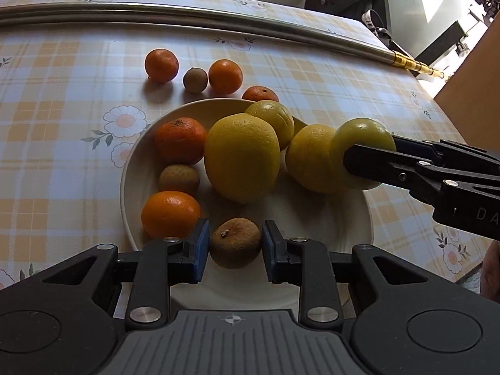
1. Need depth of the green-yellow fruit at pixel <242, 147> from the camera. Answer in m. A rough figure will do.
0.19 m
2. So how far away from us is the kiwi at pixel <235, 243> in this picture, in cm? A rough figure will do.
13 cm
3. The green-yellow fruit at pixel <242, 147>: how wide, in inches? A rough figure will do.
2 in
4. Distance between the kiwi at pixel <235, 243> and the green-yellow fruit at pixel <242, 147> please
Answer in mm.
75 mm
